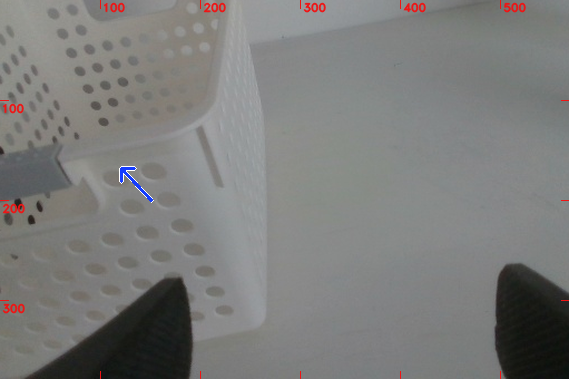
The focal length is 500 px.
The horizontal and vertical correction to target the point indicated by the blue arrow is 83 mm to the left and 7 mm up.
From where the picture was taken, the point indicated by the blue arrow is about 191 mm away.
